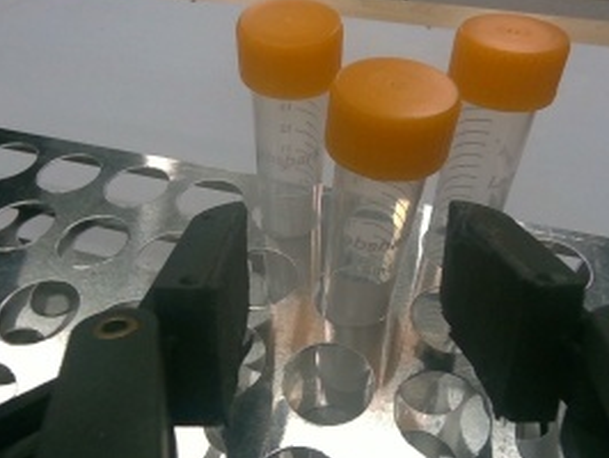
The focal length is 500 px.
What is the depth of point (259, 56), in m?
0.092
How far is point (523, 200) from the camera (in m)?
0.252
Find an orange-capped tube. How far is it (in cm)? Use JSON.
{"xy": [394, 99], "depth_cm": 7.5}
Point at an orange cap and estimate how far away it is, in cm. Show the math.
Pixel: (511, 46)
Edge pixels: (454, 53), (562, 72)
Apparent size = √((562 − 454)² + (72 − 53)²) = 110 px
Physical size ≈ 2.0 cm
Depth = focal length × physical size / apparent size = 500 × 2.0 / 110 = 9.1 cm
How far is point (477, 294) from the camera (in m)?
0.087
